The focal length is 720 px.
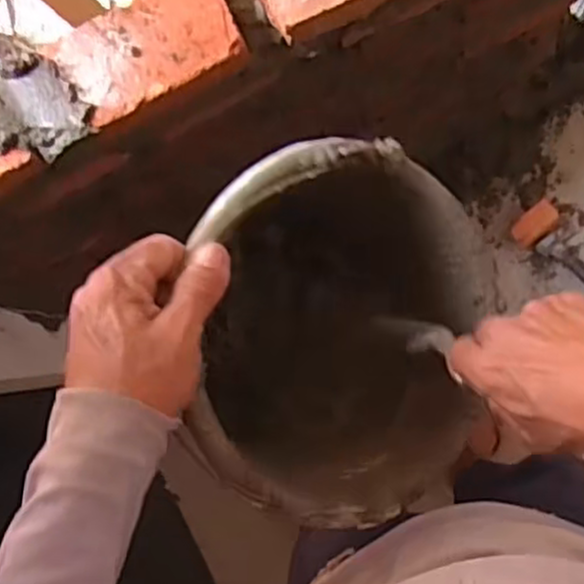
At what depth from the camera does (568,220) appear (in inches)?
46.17

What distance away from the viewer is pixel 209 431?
0.400 metres

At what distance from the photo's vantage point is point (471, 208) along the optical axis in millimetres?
1201

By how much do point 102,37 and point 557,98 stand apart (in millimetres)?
791

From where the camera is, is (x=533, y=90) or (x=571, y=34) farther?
(x=533, y=90)

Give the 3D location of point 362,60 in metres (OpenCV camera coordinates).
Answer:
(0.069, -0.218, 0.701)

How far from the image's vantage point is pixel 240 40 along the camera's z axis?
1.970ft

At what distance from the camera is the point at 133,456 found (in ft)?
1.152

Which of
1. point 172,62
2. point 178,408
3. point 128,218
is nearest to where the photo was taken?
point 178,408

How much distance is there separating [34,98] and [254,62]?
0.598 ft

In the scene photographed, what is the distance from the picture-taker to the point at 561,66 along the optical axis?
1.091m

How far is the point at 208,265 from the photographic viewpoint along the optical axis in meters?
0.390

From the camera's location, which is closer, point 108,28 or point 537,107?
point 108,28

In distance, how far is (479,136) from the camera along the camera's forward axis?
3.910 feet

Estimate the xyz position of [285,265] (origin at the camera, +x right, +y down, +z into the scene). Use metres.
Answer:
(-0.005, -0.021, 0.595)

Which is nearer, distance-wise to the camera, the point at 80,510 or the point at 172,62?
the point at 80,510

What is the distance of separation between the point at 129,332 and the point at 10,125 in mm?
330

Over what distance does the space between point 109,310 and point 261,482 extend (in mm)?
137

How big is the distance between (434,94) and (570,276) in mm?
421

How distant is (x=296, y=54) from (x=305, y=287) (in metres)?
0.210

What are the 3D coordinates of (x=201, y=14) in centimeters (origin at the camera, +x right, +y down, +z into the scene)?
(-7.0, -21.8, 60.0)

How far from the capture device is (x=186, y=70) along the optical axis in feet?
1.978

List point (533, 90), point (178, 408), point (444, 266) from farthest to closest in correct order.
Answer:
point (533, 90) → point (444, 266) → point (178, 408)
